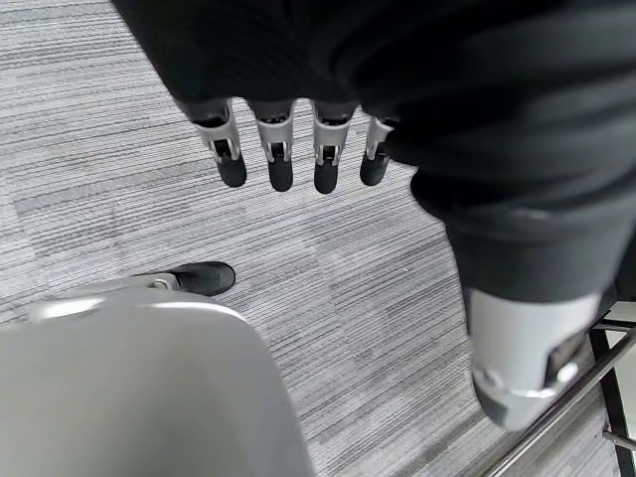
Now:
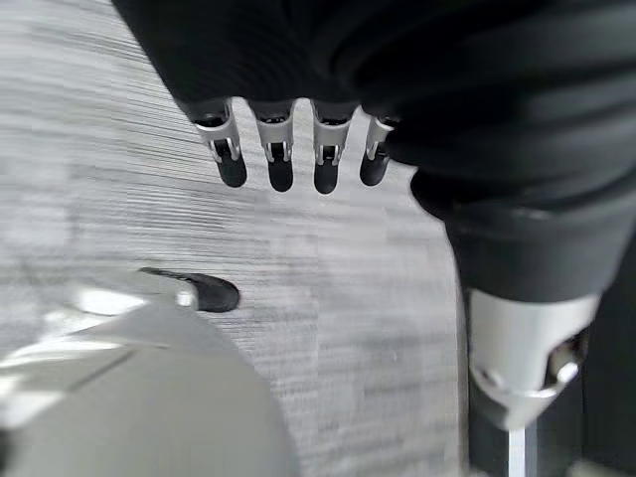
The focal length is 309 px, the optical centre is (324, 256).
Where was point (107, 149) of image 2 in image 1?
[46, 182]
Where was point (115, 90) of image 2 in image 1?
[27, 119]
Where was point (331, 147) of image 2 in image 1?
on the gripper
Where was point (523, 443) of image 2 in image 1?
hidden
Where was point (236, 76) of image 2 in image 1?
on the gripper
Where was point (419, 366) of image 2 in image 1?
[432, 283]
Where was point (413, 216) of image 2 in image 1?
hidden
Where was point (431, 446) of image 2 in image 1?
[466, 350]
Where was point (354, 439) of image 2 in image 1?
[392, 368]
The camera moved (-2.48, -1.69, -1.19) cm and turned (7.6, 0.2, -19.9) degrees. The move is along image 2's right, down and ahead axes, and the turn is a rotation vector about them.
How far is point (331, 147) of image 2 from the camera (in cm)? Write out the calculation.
Same point in image 1: it moves with the camera, so can't triangulate
Depth ≈ 15.2 cm
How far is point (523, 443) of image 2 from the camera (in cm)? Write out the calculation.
Same point in image 1: hidden, so can't triangulate
Depth ≈ 70.5 cm
